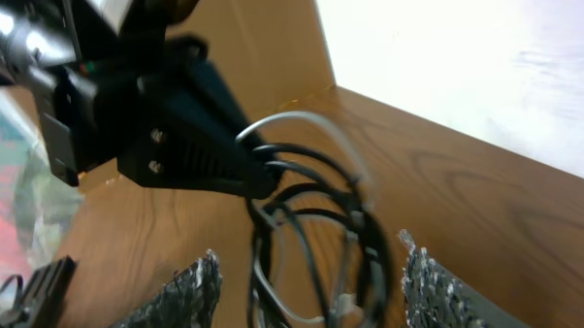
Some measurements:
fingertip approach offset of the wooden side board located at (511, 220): 9.8 inches
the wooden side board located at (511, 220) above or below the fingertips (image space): above
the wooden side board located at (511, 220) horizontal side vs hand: right
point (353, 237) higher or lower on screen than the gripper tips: higher
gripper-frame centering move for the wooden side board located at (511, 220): 9.9 inches to the right and 5.6 inches down
